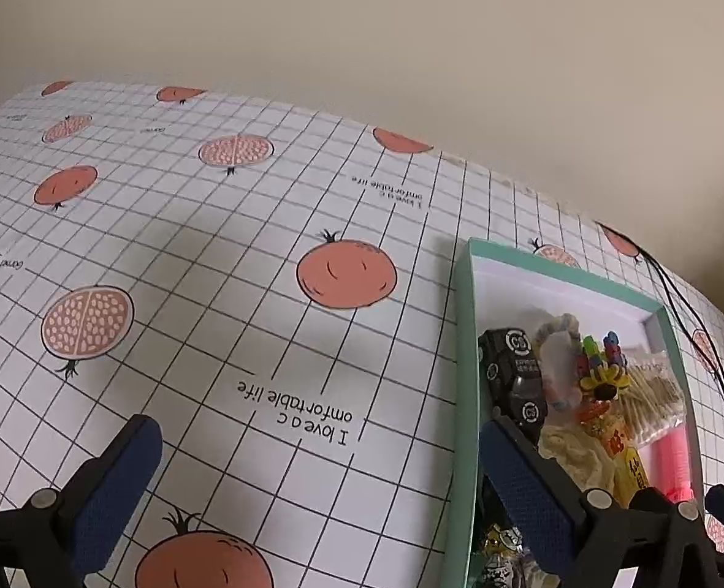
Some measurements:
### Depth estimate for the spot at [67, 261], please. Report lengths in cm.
approx. 22.0 centimeters

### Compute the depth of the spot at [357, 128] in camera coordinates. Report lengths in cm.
approx. 38.8 centimeters

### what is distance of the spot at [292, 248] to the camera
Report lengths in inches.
approx. 10.5 inches

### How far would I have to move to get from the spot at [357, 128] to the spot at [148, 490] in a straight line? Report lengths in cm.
approx. 38.5 centimeters

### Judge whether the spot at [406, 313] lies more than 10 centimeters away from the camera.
yes

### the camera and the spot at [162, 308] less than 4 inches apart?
no

